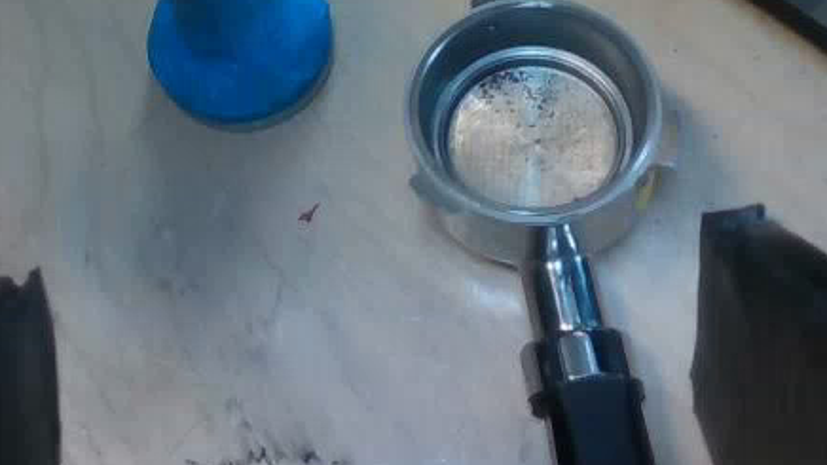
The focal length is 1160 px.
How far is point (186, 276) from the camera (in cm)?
29.9
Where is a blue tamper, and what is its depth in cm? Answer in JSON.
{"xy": [241, 21], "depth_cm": 28.9}
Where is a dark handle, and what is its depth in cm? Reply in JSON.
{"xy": [600, 433], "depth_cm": 24.9}
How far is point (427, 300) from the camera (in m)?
0.291
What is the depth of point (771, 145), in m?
0.300
